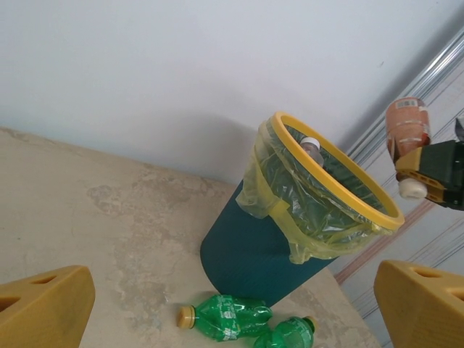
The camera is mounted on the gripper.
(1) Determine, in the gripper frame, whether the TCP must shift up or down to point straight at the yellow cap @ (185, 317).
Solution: You'd move down.
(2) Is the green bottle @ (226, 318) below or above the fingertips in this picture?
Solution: In the picture, the green bottle @ (226, 318) is below the fingertips.
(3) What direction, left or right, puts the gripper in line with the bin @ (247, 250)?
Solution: My answer: right.
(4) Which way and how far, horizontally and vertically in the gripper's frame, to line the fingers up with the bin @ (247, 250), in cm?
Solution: Move 2.8 centimetres right and 25.4 centimetres down.
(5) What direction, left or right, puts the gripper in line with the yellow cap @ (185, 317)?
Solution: My answer: left.
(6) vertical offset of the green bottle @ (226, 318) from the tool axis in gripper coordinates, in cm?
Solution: It's 32.7 centimetres down.
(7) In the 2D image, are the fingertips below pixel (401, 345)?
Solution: No.
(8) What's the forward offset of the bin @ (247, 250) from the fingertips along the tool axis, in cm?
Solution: Approximately 30.0 centimetres.
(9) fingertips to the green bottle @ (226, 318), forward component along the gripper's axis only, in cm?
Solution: Looks like 22.5 centimetres.
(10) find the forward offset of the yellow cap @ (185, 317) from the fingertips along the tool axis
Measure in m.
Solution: I'd say 0.209 metres.
